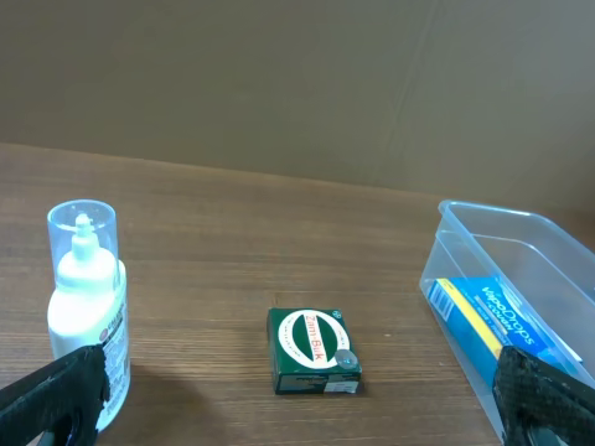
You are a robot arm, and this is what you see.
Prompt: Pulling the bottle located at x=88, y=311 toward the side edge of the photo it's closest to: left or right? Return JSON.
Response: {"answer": "left"}

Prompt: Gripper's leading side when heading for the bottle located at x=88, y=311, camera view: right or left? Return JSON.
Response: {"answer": "left"}

